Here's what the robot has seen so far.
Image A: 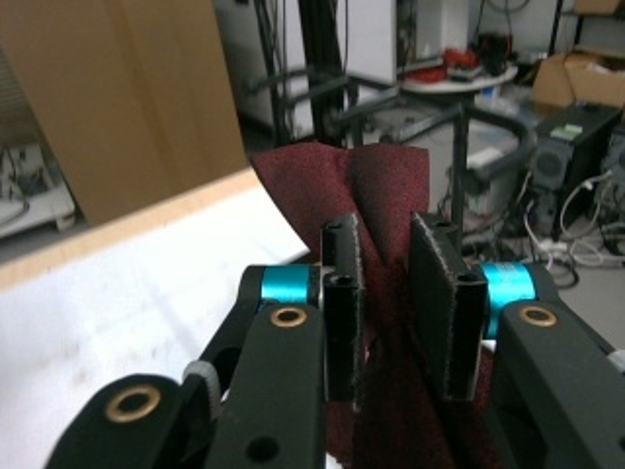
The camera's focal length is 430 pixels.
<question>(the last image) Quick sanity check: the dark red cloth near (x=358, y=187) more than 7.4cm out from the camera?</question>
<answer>yes</answer>
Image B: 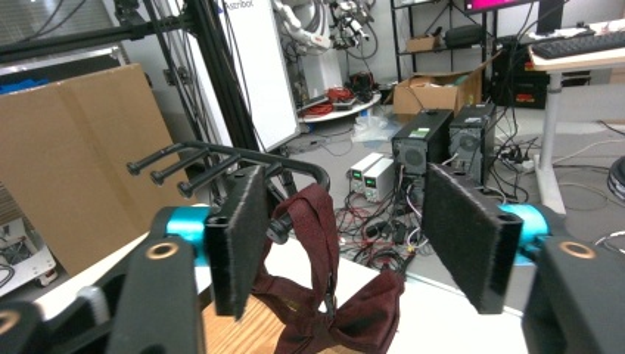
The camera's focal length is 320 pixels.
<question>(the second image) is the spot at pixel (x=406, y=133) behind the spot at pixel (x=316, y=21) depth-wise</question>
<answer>no</answer>
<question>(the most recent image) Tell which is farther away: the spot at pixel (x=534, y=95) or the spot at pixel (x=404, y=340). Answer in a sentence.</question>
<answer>The spot at pixel (x=534, y=95) lies farther out.</answer>
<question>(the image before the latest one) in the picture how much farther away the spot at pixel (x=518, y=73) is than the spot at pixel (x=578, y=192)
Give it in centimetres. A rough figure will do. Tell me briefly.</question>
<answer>Estimated 136cm.</answer>
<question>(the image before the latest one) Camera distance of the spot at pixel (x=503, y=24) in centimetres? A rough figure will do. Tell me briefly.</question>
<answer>Approximately 296cm.</answer>
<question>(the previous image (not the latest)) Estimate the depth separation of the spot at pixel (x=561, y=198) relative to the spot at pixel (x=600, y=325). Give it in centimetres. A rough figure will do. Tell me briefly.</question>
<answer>Looks like 26cm.</answer>
